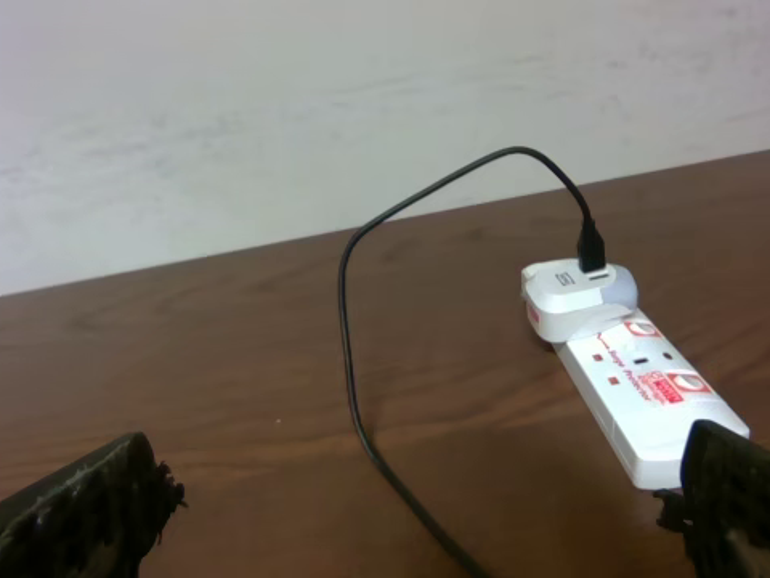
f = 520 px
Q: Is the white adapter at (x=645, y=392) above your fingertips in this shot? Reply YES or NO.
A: YES.
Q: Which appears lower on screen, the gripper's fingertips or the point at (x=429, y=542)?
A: The point at (x=429, y=542).
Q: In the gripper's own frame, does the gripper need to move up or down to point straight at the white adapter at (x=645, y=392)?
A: Down.
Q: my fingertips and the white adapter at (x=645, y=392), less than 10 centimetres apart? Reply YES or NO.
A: NO.
